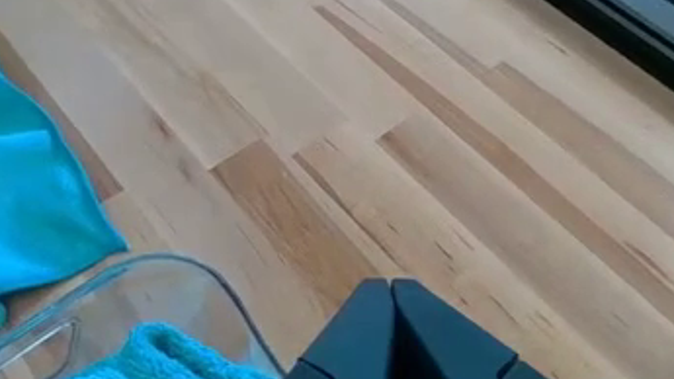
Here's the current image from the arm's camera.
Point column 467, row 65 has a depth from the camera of 42.6 centimeters.
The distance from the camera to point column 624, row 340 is 32.7 centimeters.
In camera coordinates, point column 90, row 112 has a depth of 38.9 centimeters.
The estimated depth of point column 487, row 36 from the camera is 44.2 centimeters.
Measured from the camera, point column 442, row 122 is 39.9 centimeters away.
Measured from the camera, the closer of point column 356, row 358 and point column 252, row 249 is point column 356, row 358.
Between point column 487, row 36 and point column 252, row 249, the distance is 22.6 centimeters.
